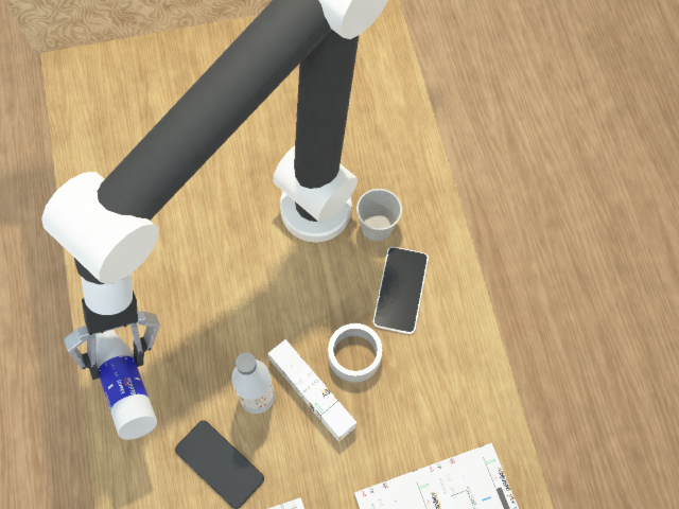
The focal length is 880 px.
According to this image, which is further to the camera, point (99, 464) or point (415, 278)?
point (415, 278)

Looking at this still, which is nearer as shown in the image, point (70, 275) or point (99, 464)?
point (99, 464)

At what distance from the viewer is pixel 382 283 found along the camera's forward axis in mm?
1587

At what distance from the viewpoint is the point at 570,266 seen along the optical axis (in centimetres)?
259.6

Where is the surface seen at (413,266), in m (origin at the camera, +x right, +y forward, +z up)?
(0.134, 1.600, -0.022)

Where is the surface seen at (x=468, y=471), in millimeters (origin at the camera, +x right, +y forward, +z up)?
(215, 1463, -362)

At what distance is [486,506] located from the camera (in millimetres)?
1442

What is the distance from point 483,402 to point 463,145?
1367 mm

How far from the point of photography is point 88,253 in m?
1.094

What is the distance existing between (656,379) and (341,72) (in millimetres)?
1666

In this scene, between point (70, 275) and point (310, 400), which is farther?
point (70, 275)

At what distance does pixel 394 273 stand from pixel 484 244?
1078mm

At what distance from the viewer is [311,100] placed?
49.68 inches

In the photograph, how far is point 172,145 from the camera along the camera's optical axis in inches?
42.71

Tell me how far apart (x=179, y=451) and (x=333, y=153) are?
1.840ft

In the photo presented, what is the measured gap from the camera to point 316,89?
4.047 feet

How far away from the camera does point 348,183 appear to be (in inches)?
59.18
